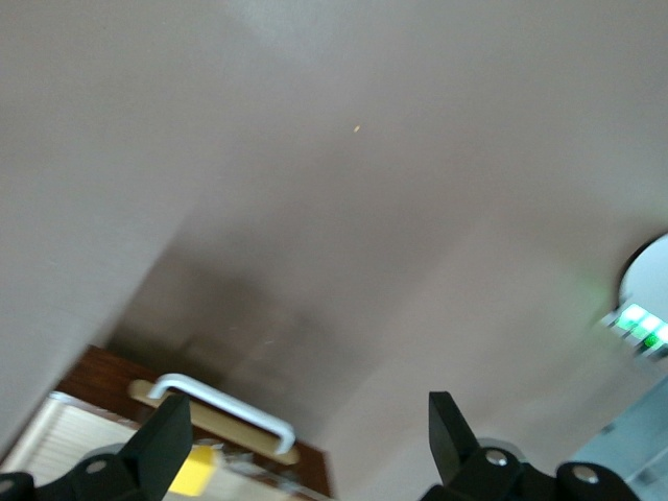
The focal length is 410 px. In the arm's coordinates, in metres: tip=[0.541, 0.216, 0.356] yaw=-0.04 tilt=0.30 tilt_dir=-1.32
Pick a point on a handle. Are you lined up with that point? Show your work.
Handle: pixel (180, 381)
Spot straight below the gripper: (298, 184)
Offset right in the picture ~ -0.132 m
Offset up in the picture ~ -0.169 m
Picture right, in the arm's axes = (cos(yaw), sin(yaw)) = (cos(-0.04), sin(-0.04)) = (0.999, -0.040)
Picture up, in the arm's axes = (-sin(yaw), cos(yaw)) = (0.040, 0.999)
Move = offset right * picture right + offset up * picture up = -0.132 * (0.999, -0.040) + (-0.169) * (0.040, 0.999) = (-0.139, -0.164) m
Target = tip + move = (0.541, 0.216) + (-0.139, -0.164) = (0.402, 0.052) m
Length of the move = sqrt((-0.139)**2 + (-0.164)**2) = 0.215 m
Lined up (within 0.02 m)? 0.215 >= 0.02, so no
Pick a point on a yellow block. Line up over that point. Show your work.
Yellow block: pixel (191, 480)
Spot straight below the gripper: (298, 184)
Offset right in the picture ~ -0.131 m
Offset up in the picture ~ -0.279 m
Picture right, in the arm's axes = (cos(yaw), sin(yaw)) = (cos(-0.04), sin(-0.04)) = (0.999, -0.040)
Picture up, in the arm's axes = (-sin(yaw), cos(yaw)) = (0.040, 0.999)
Move = offset right * picture right + offset up * picture up = -0.131 * (0.999, -0.040) + (-0.279) * (0.040, 0.999) = (-0.142, -0.273) m
Target = tip + move = (0.541, 0.216) + (-0.142, -0.273) = (0.399, -0.057) m
Length of the move = sqrt((-0.142)**2 + (-0.273)**2) = 0.308 m
Lined up to begin with (within 0.02 m)? 0.308 >= 0.02, so no
